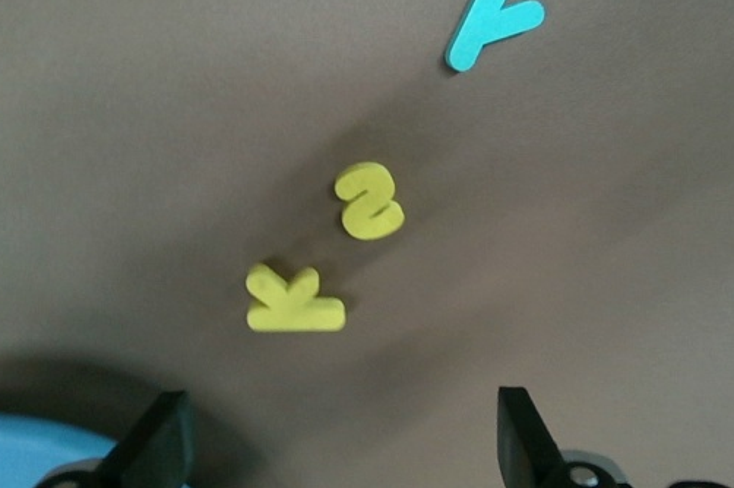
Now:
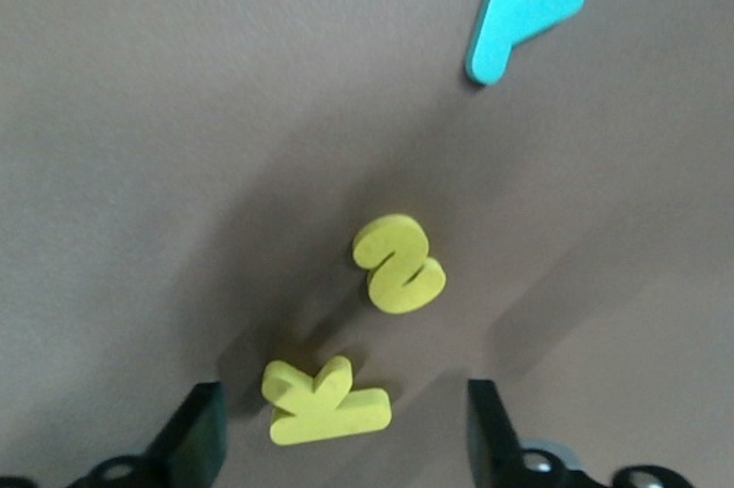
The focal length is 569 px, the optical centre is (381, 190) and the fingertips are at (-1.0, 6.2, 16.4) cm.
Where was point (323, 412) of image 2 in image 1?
[292, 308]
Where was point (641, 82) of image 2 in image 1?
[579, 90]
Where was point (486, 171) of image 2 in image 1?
[449, 139]
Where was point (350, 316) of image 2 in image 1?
[324, 235]
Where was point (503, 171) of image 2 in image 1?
[462, 141]
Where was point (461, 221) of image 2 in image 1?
[424, 174]
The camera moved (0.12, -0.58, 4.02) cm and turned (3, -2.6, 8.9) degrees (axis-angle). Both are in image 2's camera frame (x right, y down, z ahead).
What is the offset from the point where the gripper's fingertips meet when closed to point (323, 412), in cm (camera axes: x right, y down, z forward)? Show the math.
In image 1: (292, 308)
Lens distortion: small
Without the rotation = (292, 308) rotated by (-3, 2.6, -8.9) degrees = (339, 349)
Shift in y = 349 - 412 = -63 px
Pixels from centre = 349 - 190 = 159 px
Depth = (focal length × move down - pixels from centre × move ahead) / shift = (569 × (-0.58) - 159 × 4.02) / (-63) = (-330.02 - 639.18) / (-63) = -969.2 / (-63) = 15.4 cm
Right of the camera = (x - centre x) × depth / focal length = (323 - 381) × 15.4 / 569 = -1.6 cm
Down from the camera = (y - centre y) × depth / focal length = (412 - 190) × 15.4 / 569 = 6.0 cm
From the fingertips = (right, down, depth) - fingertips = (-1.6, 6.0, 15.4) - (-1.0, 6.2, 16.4) = (-0.6, -0.2, -1.0) cm
Between the fingers? yes
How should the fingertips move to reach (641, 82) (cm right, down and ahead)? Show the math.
In image 1: (579, 90)
Lens distortion: small
Without the rotation = (579, 90) rotated by (-3, 2.6, -8.9) degrees = (591, 87)
Shift in x = 591 - 641 = -50 px
Pixels from centre = 591 - 381 = 210 px
Depth = (focal length × move right - pixels from centre × move ahead) / shift = (569 × 0.12 - 210 × 4.02) / (-50) = (68.28 - 844.2) / (-50) = -775.92 / (-50) = 15.5 cm
Right of the camera = (x - centre x) × depth / focal length = (641 - 381) × 15.5 / 569 = 7.1 cm
Down from the camera = (y - centre y) × depth / focal length = (82 - 190) × 15.5 / 569 = -2.9 cm
From the fingertips = (right, down, depth) - fingertips = (7.1, -2.9, 15.5) - (-1.0, 6.2, 16.4) = (8.1, -9.1, -0.9) cm
Between the fingers? no
